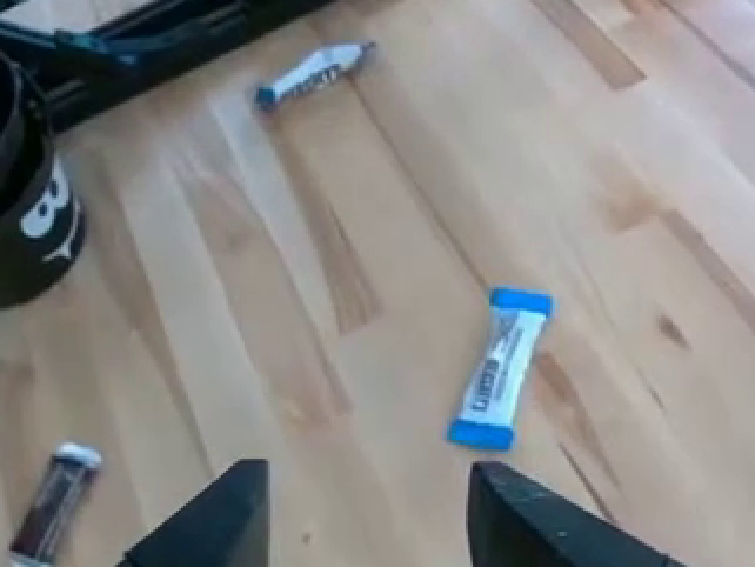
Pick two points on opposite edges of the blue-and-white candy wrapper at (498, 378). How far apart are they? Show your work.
Real size ≈ 9.3 cm
Opposite edges: (476, 449), (526, 291)
Size in pixels = sqrt((526 - 476)^2 + (449 - 291)^2) = 166 px
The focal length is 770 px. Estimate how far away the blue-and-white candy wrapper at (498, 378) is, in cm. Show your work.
Distance from the camera = focal length * real size / size in pixels = 770 * 9.3 / 166 = 43.1 cm
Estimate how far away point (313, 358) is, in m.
0.46
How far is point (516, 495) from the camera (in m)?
0.09
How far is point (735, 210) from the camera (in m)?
0.43
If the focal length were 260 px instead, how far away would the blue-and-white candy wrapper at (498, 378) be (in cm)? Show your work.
Distance from the camera = focal length * real size / size in pixels = 260 * 9.3 / 166 = 14.6 cm
